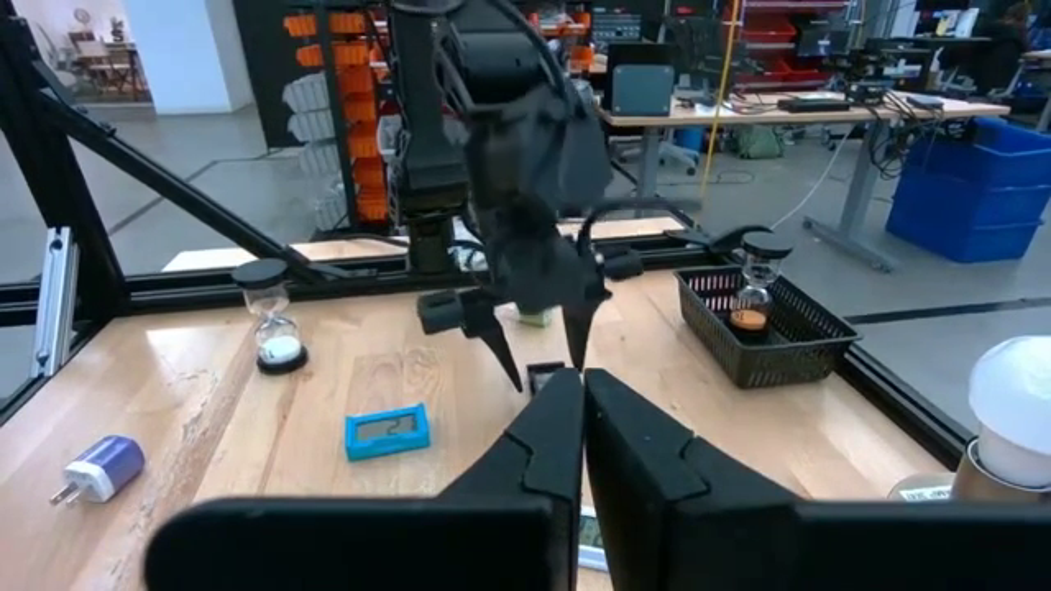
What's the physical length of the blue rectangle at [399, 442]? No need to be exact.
6 cm or so.
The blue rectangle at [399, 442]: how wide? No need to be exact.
It's about 3 cm across.
